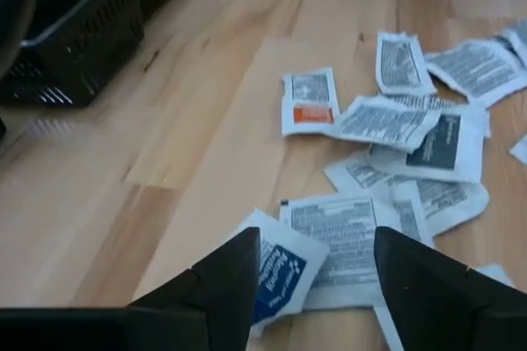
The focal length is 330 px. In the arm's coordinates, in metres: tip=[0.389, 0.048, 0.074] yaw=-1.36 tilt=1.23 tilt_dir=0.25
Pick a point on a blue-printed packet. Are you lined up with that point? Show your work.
Blue-printed packet: pixel (279, 274)
Spot straight below the gripper: (324, 281)
Error right in the picture ≈ -0.017 m
Error up in the picture ≈ 0.005 m
Picture right, in the arm's axes = (cos(yaw), sin(yaw)) = (cos(-1.36), sin(-1.36)) = (0.209, -0.978)
Picture up, in the arm's axes = (-sin(yaw), cos(yaw)) = (0.978, 0.209)
Move = error right * picture right + error up * picture up = -0.017 * (0.209, -0.978) + 0.005 * (0.978, 0.209) = (0.001, 0.018) m
Goal = tip + move = (0.389, 0.048) + (0.001, 0.018) = (0.390, 0.066) m
Distance to move = sqrt(0.001^2 + 0.018^2) = 0.018 m
Lined up (within 0.02 m)? 0.018 < 0.02, so yes
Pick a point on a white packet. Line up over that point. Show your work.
White packet: pixel (343, 240)
Spot straight below the gripper: (324, 281)
Error right in the picture ≈ 0.009 m
Error up in the picture ≈ 0.017 m
Picture right, in the arm's axes = (cos(yaw), sin(yaw)) = (cos(-1.36), sin(-1.36)) = (0.209, -0.978)
Picture up, in the arm's axes = (-sin(yaw), cos(yaw)) = (0.978, 0.209)
Move = error right * picture right + error up * picture up = 0.009 * (0.209, -0.978) + 0.017 * (0.978, 0.209) = (0.019, -0.005) m
Goal = tip + move = (0.389, 0.048) + (0.019, -0.005) = (0.408, 0.043) m
Distance to move = sqrt(0.019^2 + (-0.005)^2) = 0.01965 m
Lined up before the move (within 0.02 m)? 0.01965 < 0.02, so yes
